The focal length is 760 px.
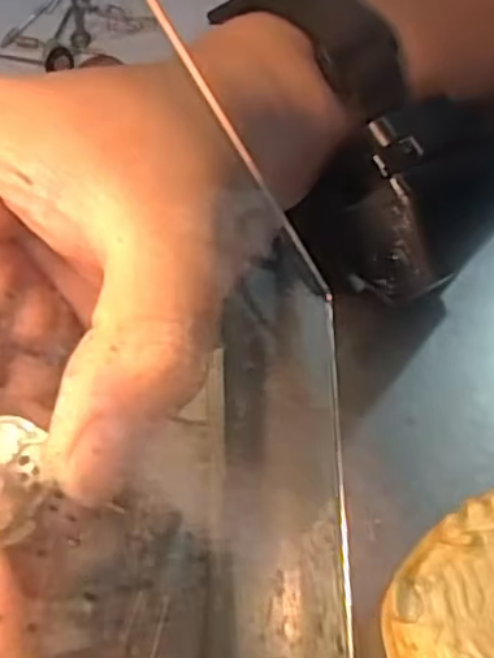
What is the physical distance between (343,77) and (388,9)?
2.9 cm

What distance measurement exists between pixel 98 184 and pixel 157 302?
30 millimetres

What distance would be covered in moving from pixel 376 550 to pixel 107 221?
0.14m

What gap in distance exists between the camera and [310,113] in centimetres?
20.5

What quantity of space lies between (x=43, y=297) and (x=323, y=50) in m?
0.10

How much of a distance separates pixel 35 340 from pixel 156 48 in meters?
0.20

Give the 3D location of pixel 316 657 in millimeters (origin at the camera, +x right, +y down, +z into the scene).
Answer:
(18, 87, 232)

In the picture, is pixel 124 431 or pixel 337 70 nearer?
pixel 124 431

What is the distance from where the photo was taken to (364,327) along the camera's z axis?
27.1cm

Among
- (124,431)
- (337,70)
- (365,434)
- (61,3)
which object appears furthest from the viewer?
(61,3)

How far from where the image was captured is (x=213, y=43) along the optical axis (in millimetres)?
199

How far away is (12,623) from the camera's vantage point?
0.13m

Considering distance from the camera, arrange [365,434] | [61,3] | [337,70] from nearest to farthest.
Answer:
1. [337,70]
2. [365,434]
3. [61,3]

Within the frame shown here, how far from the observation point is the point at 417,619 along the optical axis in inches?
8.11

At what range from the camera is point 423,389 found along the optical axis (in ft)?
0.86

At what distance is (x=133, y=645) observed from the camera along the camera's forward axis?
20.5 centimetres

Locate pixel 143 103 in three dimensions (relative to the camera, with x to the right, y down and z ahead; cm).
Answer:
(-2.5, -5.4, 17.5)

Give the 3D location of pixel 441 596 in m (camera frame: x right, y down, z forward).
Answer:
(0.047, 0.064, 0.210)

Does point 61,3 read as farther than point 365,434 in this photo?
Yes

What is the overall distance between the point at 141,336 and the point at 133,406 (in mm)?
12

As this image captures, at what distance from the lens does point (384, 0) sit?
0.22 metres

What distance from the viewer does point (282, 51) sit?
0.20m
